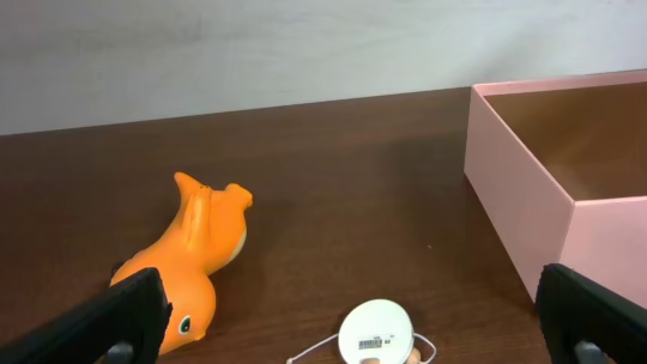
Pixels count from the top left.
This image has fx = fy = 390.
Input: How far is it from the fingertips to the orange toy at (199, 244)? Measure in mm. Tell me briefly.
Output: The fingertips are 217 mm from the orange toy at (199, 244).
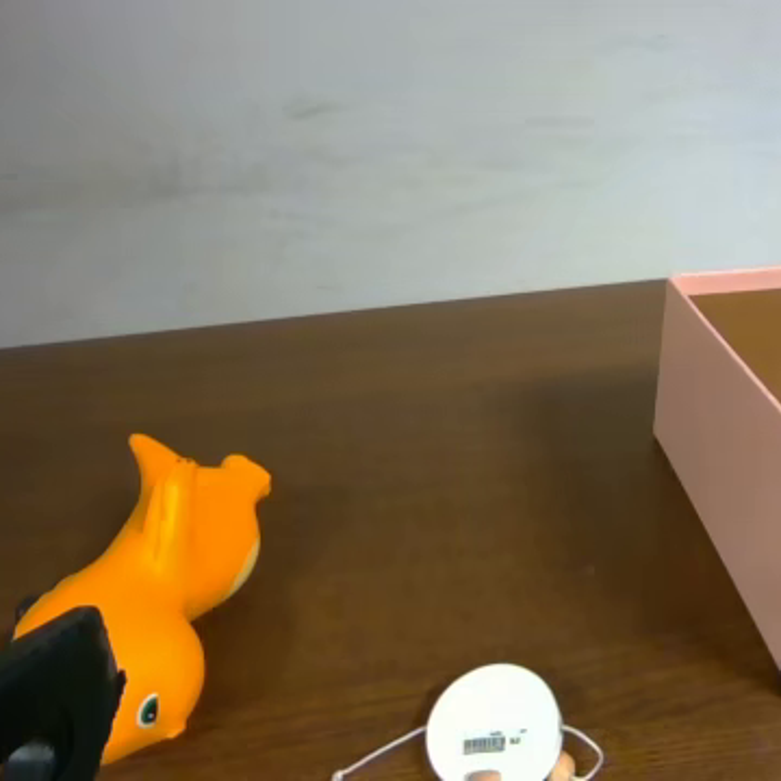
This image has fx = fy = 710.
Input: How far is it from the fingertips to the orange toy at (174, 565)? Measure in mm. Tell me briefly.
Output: The fingertips are 216 mm from the orange toy at (174, 565).
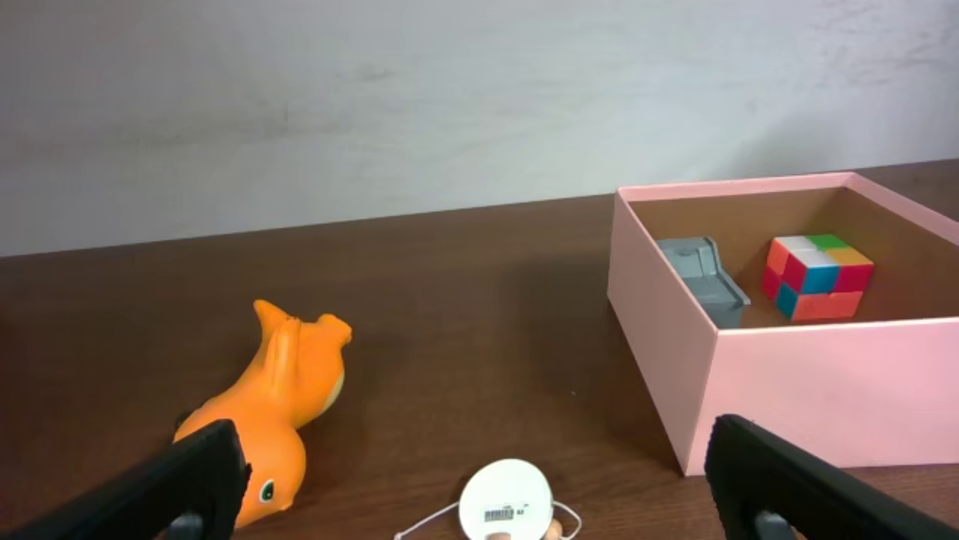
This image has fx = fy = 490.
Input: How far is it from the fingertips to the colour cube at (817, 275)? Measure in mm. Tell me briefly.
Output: The fingertips are 370 mm from the colour cube at (817, 275).
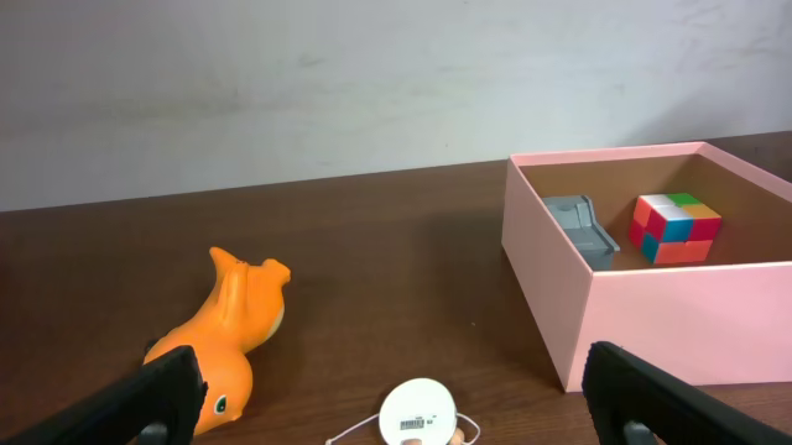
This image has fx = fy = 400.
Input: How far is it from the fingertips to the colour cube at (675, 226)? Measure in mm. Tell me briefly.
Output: The fingertips are 370 mm from the colour cube at (675, 226).
